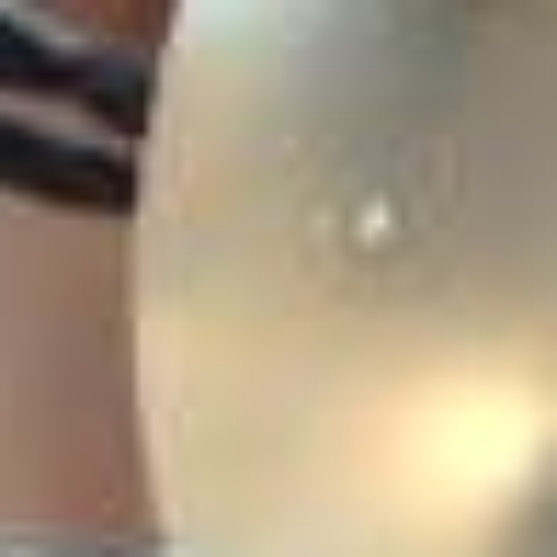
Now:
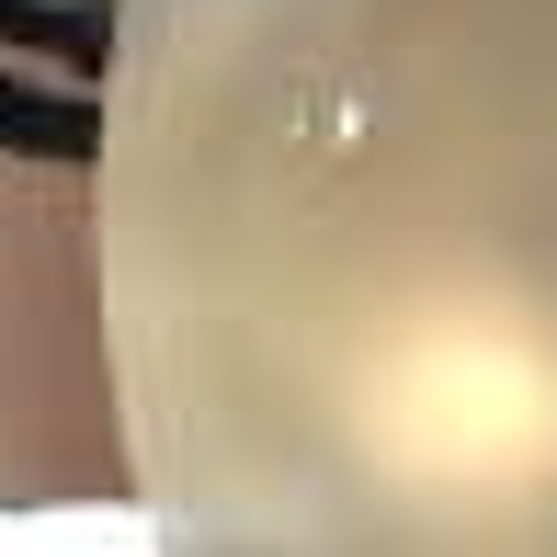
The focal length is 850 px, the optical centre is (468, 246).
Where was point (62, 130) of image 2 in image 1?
[74, 177]
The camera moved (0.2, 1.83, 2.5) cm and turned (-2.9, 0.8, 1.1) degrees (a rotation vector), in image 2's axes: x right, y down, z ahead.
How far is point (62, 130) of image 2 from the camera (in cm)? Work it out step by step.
Same point in image 1: (74, 177)
Lens distortion: too large to triangulate
Estimated depth ~ 134.1 cm
